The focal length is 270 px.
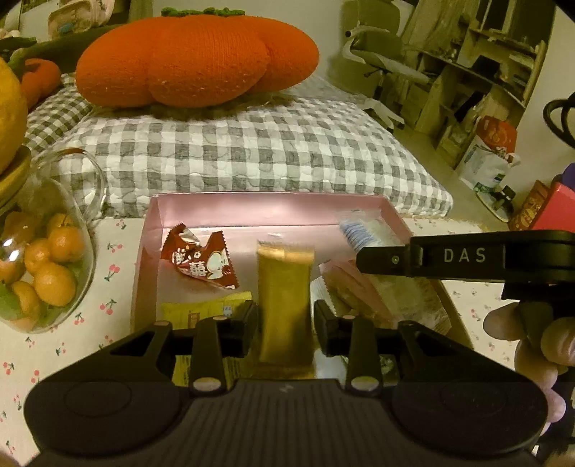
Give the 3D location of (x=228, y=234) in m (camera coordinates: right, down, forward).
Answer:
(-0.056, -0.009, 0.266)

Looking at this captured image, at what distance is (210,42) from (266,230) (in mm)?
214

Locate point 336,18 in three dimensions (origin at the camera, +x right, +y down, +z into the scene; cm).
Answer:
(38.6, -167.7, 143.4)

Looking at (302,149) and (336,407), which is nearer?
(336,407)

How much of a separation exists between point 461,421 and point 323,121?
37.4cm

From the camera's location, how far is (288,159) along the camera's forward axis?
0.955 ft

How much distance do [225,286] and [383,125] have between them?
5.912ft

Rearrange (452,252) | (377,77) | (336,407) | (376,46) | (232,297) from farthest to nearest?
(377,77) → (376,46) → (232,297) → (452,252) → (336,407)

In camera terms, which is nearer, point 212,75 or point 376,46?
point 212,75

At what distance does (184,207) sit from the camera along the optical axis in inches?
9.49

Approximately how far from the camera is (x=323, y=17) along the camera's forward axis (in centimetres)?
142.5

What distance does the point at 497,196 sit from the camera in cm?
126.3

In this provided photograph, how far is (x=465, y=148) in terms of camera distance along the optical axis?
54.59 inches

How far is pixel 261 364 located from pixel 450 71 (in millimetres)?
2342

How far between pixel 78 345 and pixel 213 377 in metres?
0.181

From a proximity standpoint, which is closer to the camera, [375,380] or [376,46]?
[375,380]

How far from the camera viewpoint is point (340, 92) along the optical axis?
516 mm

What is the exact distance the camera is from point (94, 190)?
218mm

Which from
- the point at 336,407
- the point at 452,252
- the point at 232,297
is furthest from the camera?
the point at 232,297

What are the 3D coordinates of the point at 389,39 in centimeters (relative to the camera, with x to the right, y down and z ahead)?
(72.1, -141.2, 133.9)

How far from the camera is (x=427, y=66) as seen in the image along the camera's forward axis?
5.387 ft

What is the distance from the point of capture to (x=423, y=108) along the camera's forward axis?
68.40 inches

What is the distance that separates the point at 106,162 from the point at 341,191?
10.69 inches
